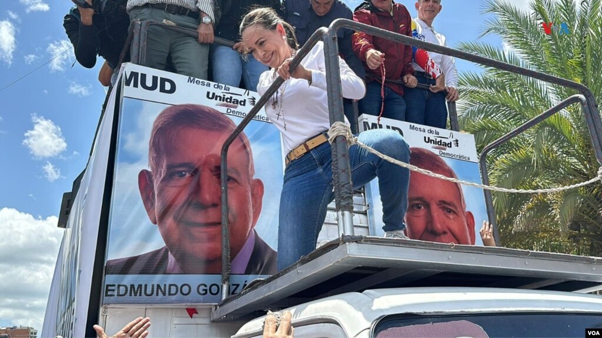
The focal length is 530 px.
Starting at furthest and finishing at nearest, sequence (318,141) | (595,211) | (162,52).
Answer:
(595,211) > (162,52) > (318,141)

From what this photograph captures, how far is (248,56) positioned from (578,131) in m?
7.14

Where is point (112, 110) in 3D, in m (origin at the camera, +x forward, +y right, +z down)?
(3.80, -1.35, -0.42)

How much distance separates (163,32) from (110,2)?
1.02m

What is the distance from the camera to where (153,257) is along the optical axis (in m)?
3.36

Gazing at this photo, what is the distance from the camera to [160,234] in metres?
3.44

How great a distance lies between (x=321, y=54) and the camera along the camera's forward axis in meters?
2.84

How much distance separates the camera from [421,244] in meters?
2.07

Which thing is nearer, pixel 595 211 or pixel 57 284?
pixel 57 284

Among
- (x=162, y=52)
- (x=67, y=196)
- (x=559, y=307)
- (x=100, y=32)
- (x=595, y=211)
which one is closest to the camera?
(x=559, y=307)

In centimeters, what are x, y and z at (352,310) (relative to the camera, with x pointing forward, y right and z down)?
(174, 17, 46)

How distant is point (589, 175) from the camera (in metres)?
9.44

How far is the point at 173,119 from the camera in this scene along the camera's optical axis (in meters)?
3.76

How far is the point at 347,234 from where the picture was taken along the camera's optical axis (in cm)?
208

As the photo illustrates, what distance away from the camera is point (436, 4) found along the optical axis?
18.8ft

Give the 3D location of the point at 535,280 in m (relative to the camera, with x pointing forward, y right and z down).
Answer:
(2.58, 1.14, 0.54)

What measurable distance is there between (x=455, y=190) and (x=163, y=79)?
2628 millimetres

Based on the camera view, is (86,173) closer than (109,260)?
No

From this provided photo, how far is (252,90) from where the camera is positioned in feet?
15.0

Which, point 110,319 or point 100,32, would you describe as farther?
point 100,32

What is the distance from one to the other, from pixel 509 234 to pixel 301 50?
9.16 meters

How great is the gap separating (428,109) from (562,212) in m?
5.03

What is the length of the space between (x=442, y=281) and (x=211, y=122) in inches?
82.3
